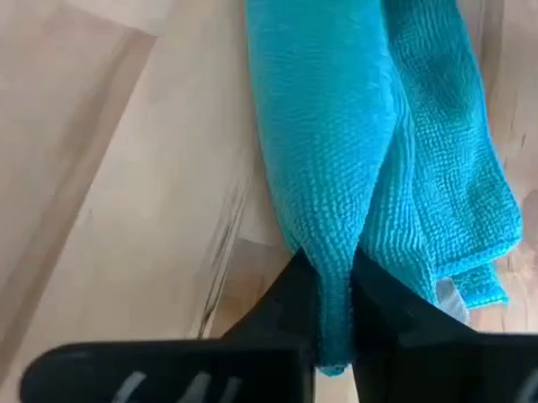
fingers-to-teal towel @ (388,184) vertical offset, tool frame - up: 2.4 cm
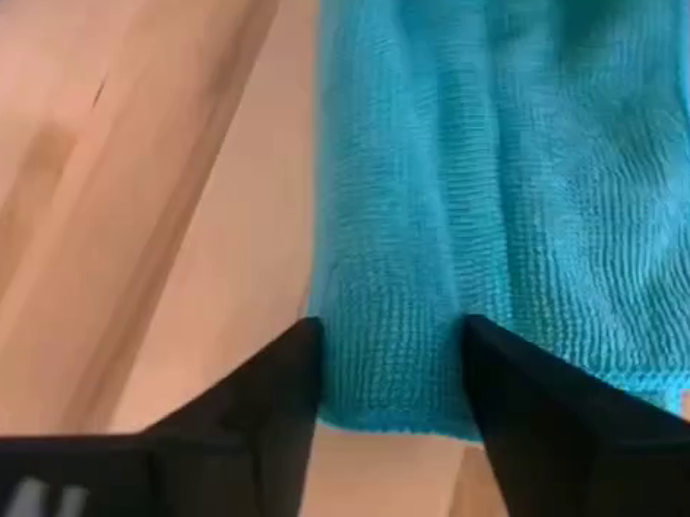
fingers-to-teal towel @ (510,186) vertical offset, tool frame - up: 3.1 cm
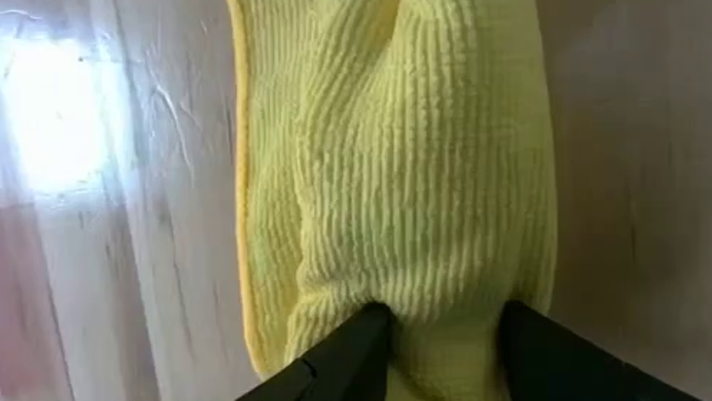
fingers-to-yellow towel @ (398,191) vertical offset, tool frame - up: 3.4 cm
